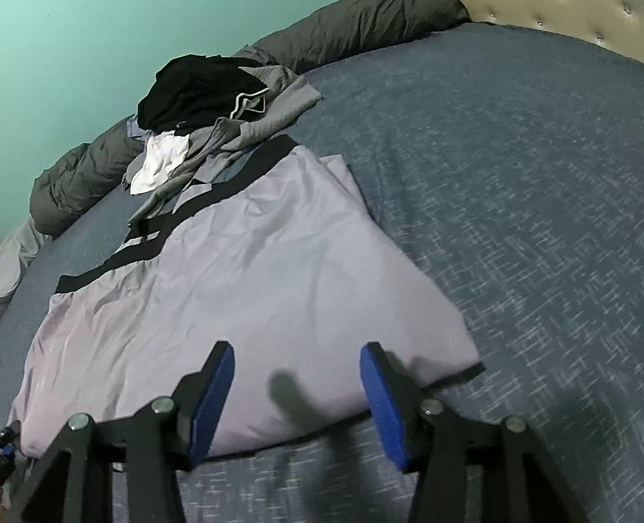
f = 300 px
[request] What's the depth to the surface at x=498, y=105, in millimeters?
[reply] 307 mm.
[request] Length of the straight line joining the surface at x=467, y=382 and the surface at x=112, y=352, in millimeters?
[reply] 277 mm.
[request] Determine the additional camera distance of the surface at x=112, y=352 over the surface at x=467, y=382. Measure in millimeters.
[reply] 79 mm.
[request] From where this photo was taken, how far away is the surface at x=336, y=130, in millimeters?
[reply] 415 mm.
